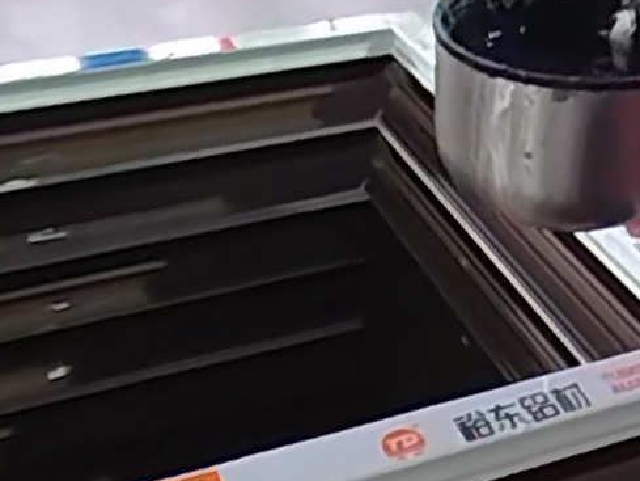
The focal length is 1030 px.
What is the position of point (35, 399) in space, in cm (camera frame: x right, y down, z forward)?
(-23.2, 13.0, 87.1)

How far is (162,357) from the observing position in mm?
890

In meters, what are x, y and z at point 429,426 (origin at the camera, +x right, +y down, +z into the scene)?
(0.044, 0.075, 0.414)

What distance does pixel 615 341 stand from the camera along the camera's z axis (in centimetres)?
51.3

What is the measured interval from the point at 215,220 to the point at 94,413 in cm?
19.9

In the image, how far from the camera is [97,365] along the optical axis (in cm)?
87.5

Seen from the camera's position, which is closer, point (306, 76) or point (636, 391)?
point (636, 391)

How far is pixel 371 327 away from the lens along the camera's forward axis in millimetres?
939

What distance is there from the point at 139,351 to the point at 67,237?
126mm

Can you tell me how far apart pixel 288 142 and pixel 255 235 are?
0.276 feet

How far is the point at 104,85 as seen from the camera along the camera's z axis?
750 mm

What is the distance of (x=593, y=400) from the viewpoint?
427 mm

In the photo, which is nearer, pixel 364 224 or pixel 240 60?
pixel 240 60

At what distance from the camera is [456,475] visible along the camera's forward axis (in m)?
0.410

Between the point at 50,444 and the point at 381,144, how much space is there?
0.374 meters

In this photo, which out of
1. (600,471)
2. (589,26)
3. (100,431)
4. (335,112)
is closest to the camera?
(589,26)

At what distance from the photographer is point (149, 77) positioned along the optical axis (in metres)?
0.758

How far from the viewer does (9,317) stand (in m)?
0.831

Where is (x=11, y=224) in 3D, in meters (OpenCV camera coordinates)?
(-0.229, -0.012, 0.789)

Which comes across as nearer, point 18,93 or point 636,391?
point 636,391

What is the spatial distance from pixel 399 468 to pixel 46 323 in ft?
1.673

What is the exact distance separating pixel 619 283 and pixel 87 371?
506 millimetres

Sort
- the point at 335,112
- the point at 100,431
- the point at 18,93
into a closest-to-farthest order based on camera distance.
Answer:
the point at 18,93 → the point at 335,112 → the point at 100,431
